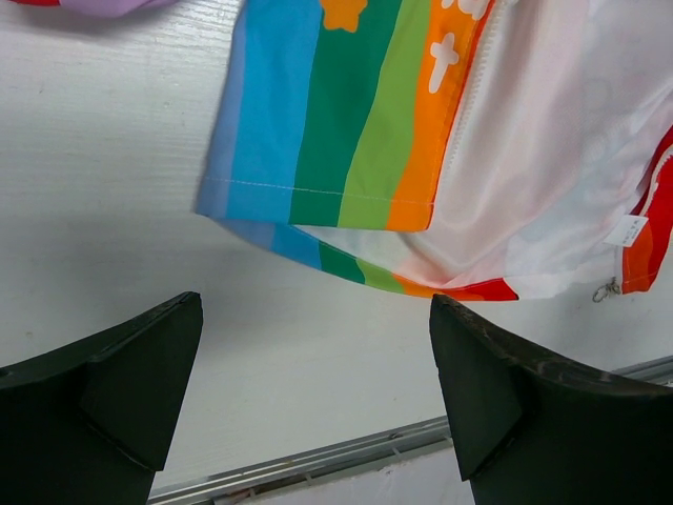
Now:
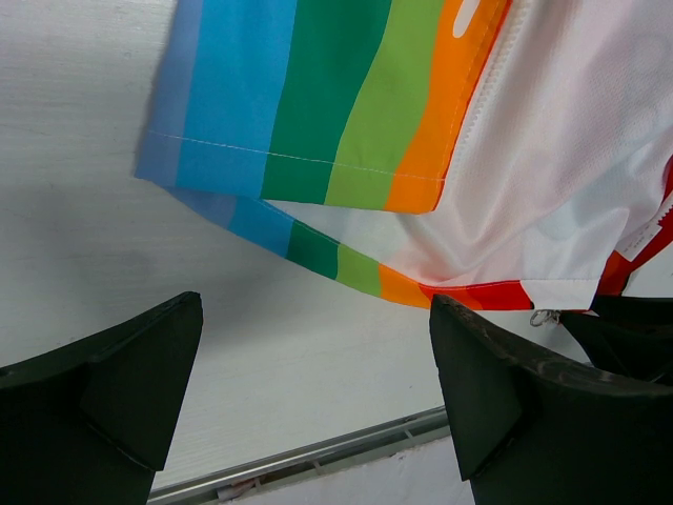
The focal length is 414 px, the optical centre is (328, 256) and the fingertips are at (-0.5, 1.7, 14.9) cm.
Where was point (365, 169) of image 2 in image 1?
[368, 197]
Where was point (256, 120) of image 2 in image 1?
[283, 165]
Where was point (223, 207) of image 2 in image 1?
[265, 233]
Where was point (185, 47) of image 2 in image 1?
[231, 115]
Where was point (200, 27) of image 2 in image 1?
[243, 100]
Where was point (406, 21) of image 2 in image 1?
[392, 83]
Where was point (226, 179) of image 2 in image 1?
[261, 209]
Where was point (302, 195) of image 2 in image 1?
[320, 219]
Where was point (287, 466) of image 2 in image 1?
[279, 478]
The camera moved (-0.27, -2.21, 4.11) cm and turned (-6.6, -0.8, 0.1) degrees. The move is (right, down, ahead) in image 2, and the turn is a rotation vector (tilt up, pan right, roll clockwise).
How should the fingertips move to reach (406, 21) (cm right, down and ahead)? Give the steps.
Match in image 1: (392, 83)
Lens distortion: small
With the camera's turn undone = (392, 83) rotated by (6.6, 0.8, -0.1) degrees = (401, 23)
Shift in x = 401 − 406 = -5 px, too small to triangulate
Depth by eye ≈ 16.8 cm
Right of the camera = (x − centre x) × depth ÷ focal length = (406 − 328) × 16.8 ÷ 414 = 3.2 cm
Down from the camera = (y − centre y) × depth ÷ focal length = (21 − 256) × 16.8 ÷ 414 = -9.5 cm
Offset = (right, down, depth) − fingertips = (3.2, -9.5, 16.8) − (-0.5, 1.7, 14.9) = (3.7, -11.2, 1.9) cm
Between the fingers? no
